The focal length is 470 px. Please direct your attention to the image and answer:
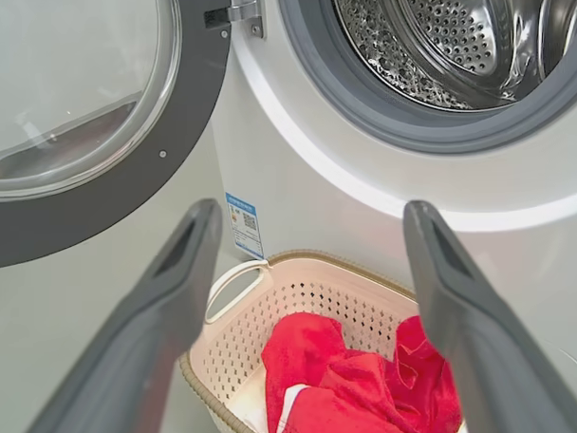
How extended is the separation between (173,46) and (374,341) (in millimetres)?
406

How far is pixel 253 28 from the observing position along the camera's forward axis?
50.5cm

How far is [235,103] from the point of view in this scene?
1.878 feet

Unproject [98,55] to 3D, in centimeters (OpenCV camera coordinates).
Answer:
(-15.0, -12.7, 36.0)

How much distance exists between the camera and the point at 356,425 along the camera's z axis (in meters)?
0.432

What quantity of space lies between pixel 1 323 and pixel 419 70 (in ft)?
2.442

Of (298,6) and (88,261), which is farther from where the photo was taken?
(88,261)

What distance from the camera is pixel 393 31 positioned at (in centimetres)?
72.0

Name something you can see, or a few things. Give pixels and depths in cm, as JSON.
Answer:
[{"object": "red clothes", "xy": [351, 409], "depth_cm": 44.0}, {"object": "basket", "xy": [294, 304], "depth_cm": 61.2}]

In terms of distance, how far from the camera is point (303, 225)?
61.1 cm

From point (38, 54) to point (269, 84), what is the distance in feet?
0.870

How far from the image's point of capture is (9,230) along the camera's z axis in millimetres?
414

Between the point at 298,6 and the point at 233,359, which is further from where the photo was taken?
the point at 233,359

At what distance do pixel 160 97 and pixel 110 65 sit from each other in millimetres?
46

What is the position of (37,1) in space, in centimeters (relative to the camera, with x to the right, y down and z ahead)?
(-17.9, -15.3, 31.9)

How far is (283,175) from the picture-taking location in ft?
1.918

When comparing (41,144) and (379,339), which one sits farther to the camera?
(379,339)

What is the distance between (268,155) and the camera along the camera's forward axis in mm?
583
